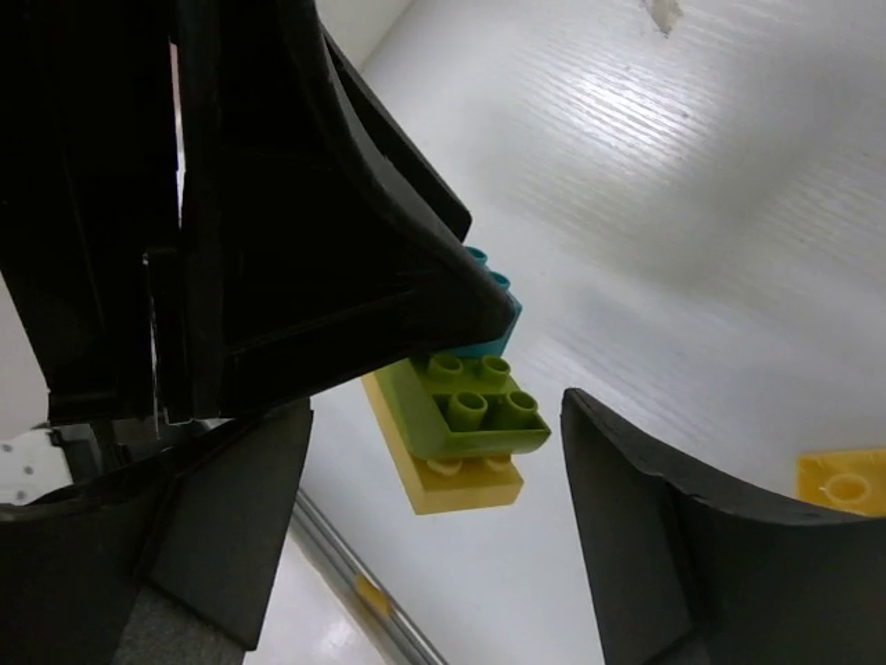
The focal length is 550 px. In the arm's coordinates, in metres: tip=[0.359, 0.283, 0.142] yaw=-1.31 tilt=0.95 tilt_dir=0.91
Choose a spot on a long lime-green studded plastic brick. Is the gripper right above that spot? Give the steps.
Long lime-green studded plastic brick: pixel (457, 408)
Spot straight below the gripper: (433, 398)
Offset right in the picture: about 0.014 m
Offset up in the picture: about 0.001 m
Picture right, in the arm's axes = (cos(yaw), sin(yaw)) = (cos(-1.31), sin(-1.31)) = (0.258, -0.966)
Picture up, in the arm's axes = (-sin(yaw), cos(yaw)) = (0.966, 0.258)
Move = offset right * picture right + offset up * picture up = 0.014 * (0.258, -0.966) + 0.001 * (0.966, 0.258) = (0.005, -0.013) m
New position = tip + move = (0.359, 0.283) + (0.005, -0.013) = (0.364, 0.270) m
Length of the move = sqrt(0.005^2 + (-0.013)^2) = 0.014 m
Lined up (within 0.02 m)? 0.014 < 0.02, so yes
